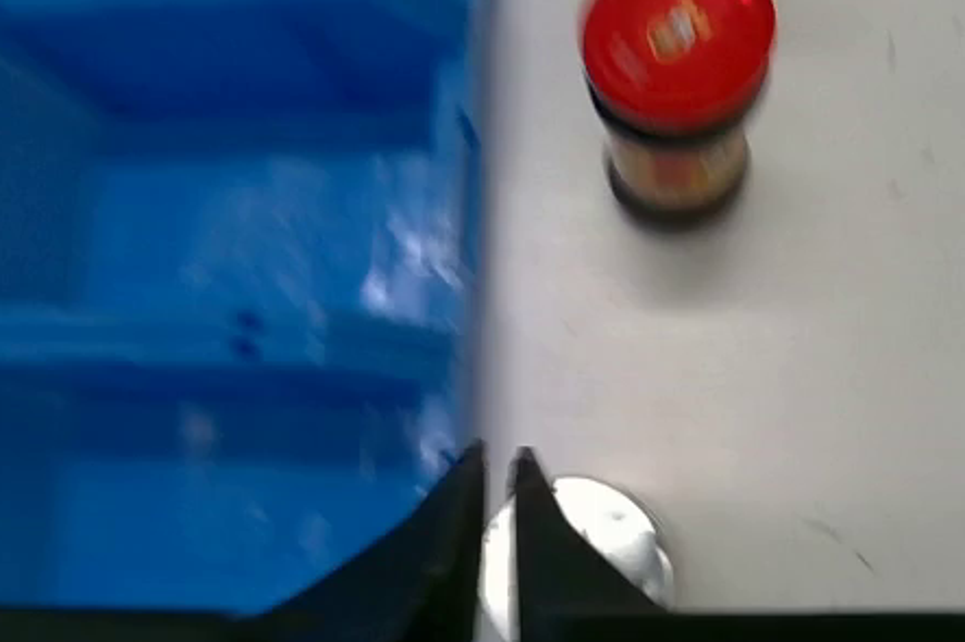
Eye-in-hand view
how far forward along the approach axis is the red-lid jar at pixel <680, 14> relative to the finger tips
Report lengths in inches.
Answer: ~8 in
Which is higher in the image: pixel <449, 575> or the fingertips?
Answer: The fingertips
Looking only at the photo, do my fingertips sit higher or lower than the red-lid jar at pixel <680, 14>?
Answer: Lower
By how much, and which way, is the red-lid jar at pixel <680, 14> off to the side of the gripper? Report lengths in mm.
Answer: Right by 54 mm
